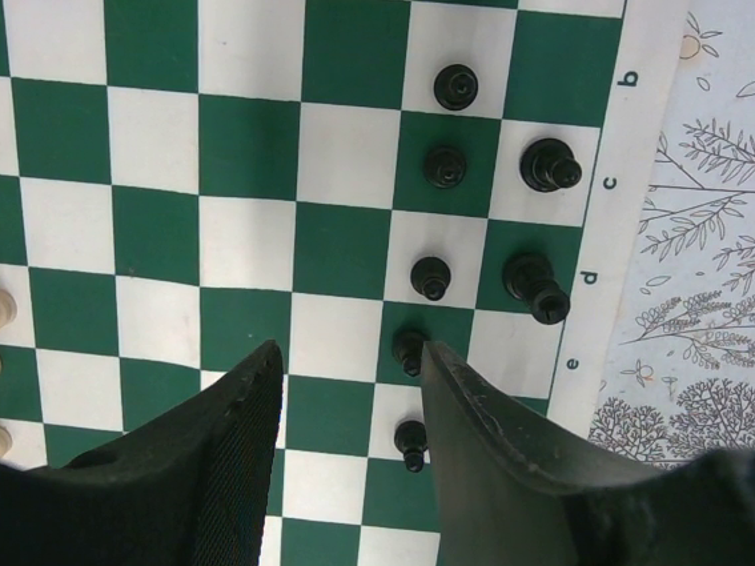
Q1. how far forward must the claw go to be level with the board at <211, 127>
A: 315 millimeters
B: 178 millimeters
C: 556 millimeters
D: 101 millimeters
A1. D

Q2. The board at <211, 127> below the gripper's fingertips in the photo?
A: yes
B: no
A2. B

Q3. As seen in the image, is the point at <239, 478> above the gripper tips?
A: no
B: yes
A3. A

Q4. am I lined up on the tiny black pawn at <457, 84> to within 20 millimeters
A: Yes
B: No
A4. B

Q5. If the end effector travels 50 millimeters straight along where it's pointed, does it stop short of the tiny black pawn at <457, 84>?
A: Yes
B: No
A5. A

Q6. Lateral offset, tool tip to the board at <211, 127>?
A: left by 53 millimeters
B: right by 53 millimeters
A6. A

